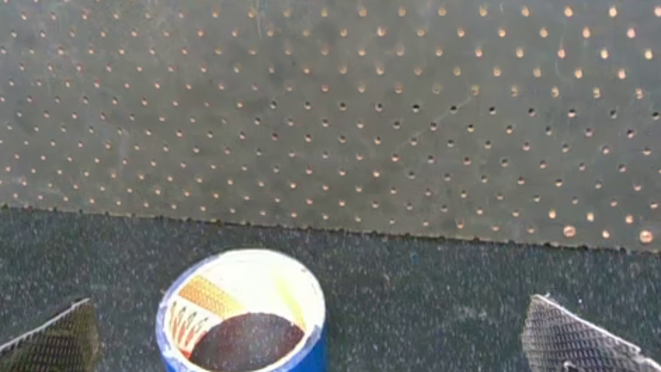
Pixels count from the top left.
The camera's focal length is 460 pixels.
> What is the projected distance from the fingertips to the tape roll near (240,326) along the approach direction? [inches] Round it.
5 in
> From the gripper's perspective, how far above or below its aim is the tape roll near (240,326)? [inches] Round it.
down by 6 in
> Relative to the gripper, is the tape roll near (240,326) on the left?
yes
